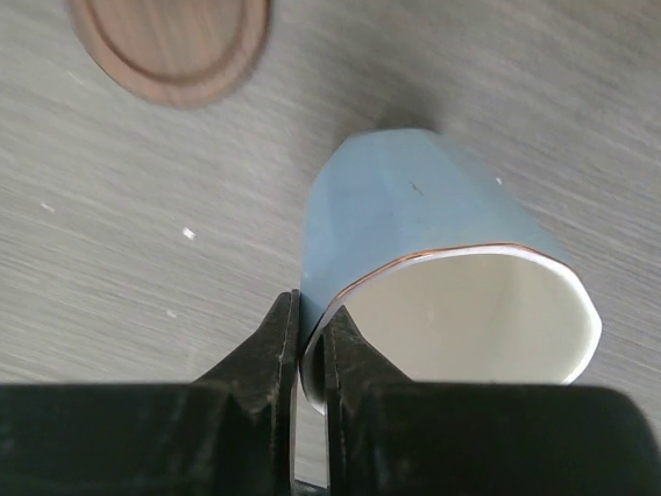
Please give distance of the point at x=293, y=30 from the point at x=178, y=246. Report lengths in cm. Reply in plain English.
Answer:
The point at x=293, y=30 and the point at x=178, y=246 sit about 13.5 cm from each other.
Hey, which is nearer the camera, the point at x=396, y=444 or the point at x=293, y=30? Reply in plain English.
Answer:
Of the point at x=396, y=444 and the point at x=293, y=30, the lower depth value goes to the point at x=396, y=444.
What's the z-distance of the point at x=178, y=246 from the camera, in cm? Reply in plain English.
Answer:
In camera coordinates, the point at x=178, y=246 has a depth of 26.6 cm.
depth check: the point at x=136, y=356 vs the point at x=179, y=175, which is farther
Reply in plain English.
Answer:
Of the pair the point at x=136, y=356 and the point at x=179, y=175, the one farther out is the point at x=136, y=356.
